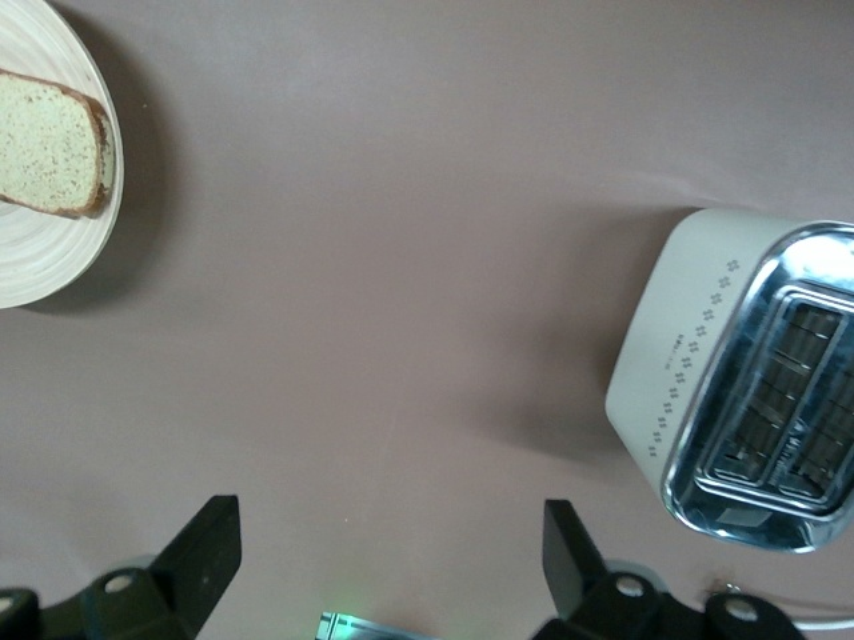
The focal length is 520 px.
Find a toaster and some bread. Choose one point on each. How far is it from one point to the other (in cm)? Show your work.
Toaster: at (730, 400), depth ≈ 36.6 cm
Bread: at (58, 154), depth ≈ 47.5 cm
Offset across the image ≈ 60.0 cm
Depth offset = 47.5 - 36.6 = 10.9 cm
Straight-line distance = √(offset across the image² + depth offset²) = √(60.0² + 10.9²) = 61.0 cm
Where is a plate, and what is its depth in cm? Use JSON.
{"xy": [46, 250], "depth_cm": 51.6}
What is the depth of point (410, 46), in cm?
47.2
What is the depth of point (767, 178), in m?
0.493
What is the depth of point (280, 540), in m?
0.624
